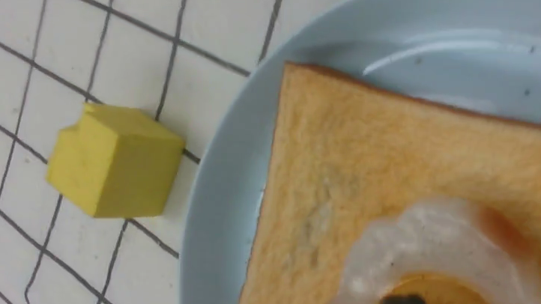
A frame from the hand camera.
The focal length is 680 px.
Query: depth of the surface at (262, 23)
Roughly is fine.
Result: 0.26 metres.
Query: How much farther off is the surface at (24, 201) than the surface at (127, 43)? Roughly is fine.
Result: 0.05 metres.
Query: How far is the surface at (413, 190) away from the surface at (262, 23)? Roughly is fine.
Result: 0.10 metres.
Query: Where along the depth axis is the surface at (22, 96), counting from the camera? Roughly is fine.
Result: 0.36 metres.
Query: Say the depth of the surface at (407, 174). Roughly is fine.
Result: 0.20 metres.
Query: how far away is the surface at (24, 201) from the surface at (494, 198)
Roughly is fine.
Result: 0.25 metres.
Query: How far is the surface at (494, 198) from me, looking through this camera? Roughly is fine.
Result: 0.18 metres.
Query: How much distance separates the camera from the surface at (413, 190)? Roughly is fine.
Result: 0.19 metres.
